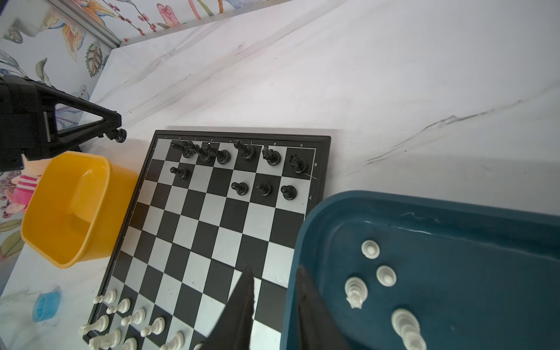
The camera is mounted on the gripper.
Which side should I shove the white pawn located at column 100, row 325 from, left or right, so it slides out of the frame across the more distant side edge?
Left

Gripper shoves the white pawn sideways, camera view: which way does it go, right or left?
Left

